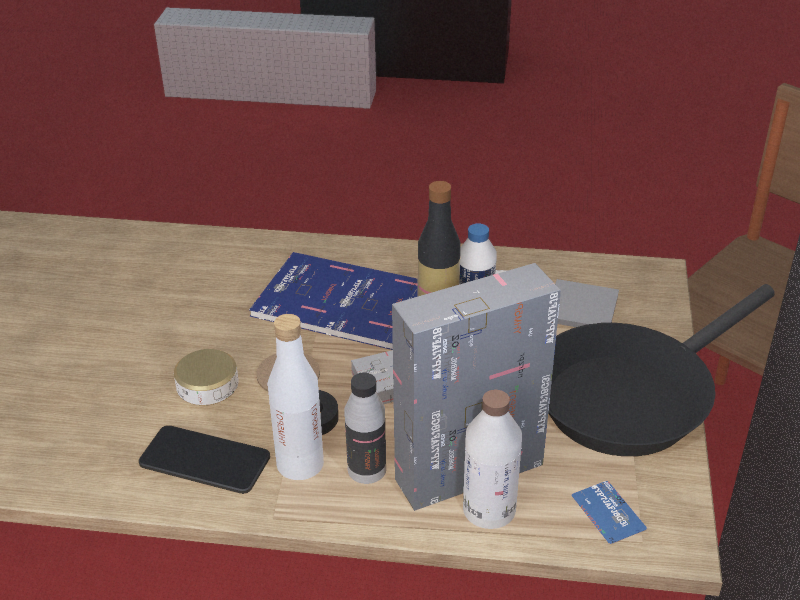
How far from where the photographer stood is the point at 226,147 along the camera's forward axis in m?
3.866

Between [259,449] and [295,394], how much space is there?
0.157 m

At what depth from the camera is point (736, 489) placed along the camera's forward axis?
79.86 inches

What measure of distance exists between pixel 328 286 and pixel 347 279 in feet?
0.109

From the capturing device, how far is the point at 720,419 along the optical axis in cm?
277.6

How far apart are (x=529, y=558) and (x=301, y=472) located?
0.985 feet

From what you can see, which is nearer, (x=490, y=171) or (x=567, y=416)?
(x=567, y=416)

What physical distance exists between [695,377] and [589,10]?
140.71 inches

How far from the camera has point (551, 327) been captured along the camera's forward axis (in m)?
1.251

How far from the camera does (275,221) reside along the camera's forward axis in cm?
349.7

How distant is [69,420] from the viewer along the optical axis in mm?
1470

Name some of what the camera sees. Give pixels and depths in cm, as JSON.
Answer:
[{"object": "phone", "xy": [205, 459], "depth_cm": 140.0}, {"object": "tile", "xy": [585, 303], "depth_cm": 163.9}]

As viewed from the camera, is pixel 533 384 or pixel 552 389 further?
pixel 552 389

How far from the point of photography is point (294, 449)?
52.96 inches

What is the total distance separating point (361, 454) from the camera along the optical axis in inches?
52.81

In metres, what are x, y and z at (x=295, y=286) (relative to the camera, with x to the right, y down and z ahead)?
(-0.159, -0.021, 1.673)

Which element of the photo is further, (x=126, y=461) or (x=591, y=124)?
(x=591, y=124)

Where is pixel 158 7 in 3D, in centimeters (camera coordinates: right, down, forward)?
(-105.9, -128.2, 482.7)
